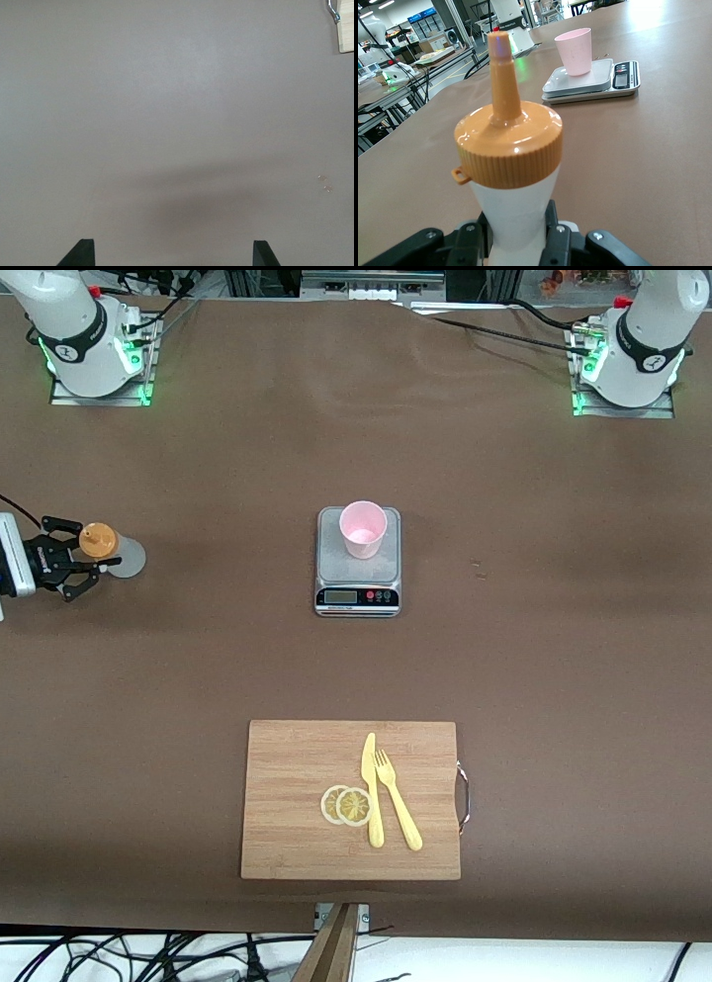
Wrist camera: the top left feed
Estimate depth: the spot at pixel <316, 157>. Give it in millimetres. 564 millimetres.
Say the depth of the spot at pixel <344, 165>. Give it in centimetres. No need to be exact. 56 centimetres.
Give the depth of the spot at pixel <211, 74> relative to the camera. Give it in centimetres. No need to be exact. 57 centimetres.
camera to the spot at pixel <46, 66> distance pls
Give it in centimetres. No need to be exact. 60 centimetres.
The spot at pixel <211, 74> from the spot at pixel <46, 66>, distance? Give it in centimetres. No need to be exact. 36 centimetres.
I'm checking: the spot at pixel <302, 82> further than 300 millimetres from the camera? Yes.
